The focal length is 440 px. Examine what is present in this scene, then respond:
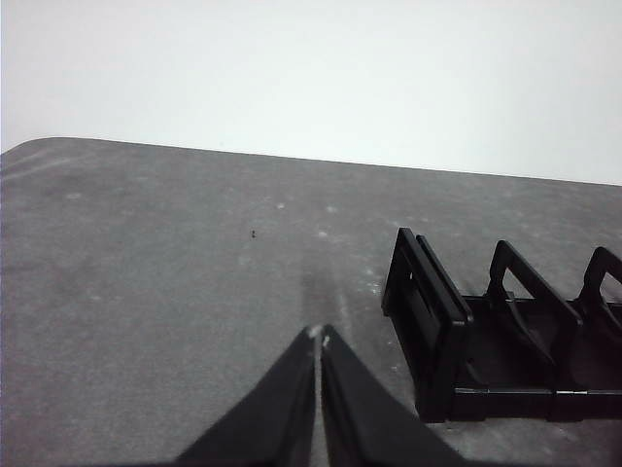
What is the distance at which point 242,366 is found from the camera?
303mm

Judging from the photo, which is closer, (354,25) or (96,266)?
(96,266)

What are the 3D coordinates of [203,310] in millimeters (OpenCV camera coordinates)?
(-91, 61, 351)

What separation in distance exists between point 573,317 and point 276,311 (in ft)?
0.69

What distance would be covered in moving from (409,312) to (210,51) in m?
0.51

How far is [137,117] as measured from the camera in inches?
27.13

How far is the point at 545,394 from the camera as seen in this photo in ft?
0.93

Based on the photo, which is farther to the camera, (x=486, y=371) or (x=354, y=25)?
(x=354, y=25)

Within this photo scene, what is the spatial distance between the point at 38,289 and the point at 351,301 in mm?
254

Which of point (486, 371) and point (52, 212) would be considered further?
point (52, 212)

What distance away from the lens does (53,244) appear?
414mm

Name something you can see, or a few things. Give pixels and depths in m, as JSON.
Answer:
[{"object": "rack", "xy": [504, 336], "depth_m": 0.349}]

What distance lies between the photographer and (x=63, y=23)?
0.62 m

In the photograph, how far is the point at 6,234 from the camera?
42.1 cm

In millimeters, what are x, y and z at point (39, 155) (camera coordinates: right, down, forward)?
(-385, -109, 613)

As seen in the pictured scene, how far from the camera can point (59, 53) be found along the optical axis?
0.64 metres

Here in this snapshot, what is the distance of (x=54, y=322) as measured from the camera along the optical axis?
0.32 m

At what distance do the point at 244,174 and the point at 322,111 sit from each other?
170 millimetres
